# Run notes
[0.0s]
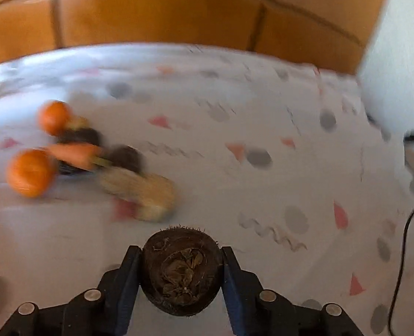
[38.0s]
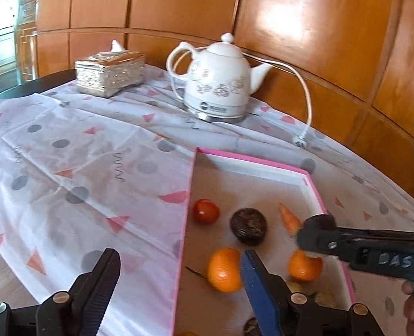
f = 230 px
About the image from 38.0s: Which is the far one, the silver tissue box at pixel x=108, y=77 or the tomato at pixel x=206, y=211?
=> The silver tissue box.
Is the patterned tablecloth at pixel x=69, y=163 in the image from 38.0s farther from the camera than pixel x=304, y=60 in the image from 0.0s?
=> No.
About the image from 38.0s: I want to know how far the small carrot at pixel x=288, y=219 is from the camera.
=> 27.3 cm.
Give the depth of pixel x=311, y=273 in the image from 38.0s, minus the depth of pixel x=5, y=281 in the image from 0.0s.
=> 9.7 cm.
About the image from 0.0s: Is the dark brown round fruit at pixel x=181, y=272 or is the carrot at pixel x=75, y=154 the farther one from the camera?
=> The carrot.
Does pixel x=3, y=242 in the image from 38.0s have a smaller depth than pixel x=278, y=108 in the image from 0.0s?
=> Yes.
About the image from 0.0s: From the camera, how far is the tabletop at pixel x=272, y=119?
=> 31.6 cm.
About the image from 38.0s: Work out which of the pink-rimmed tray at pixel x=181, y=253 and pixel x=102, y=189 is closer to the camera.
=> The pink-rimmed tray at pixel x=181, y=253.
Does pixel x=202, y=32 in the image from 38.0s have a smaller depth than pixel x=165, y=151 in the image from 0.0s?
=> No.
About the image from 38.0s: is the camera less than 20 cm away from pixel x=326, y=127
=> No.
